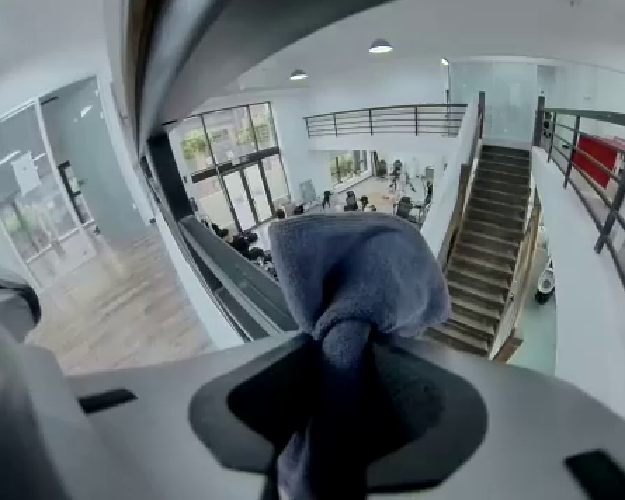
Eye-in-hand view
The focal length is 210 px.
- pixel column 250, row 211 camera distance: 8.07 m
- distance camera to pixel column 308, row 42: 4.40 m
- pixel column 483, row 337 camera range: 2.77 m
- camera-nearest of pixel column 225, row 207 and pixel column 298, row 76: pixel column 298, row 76
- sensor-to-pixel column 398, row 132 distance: 5.41 m
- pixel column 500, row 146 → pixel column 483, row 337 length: 4.32 m
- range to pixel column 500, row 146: 3.51 m
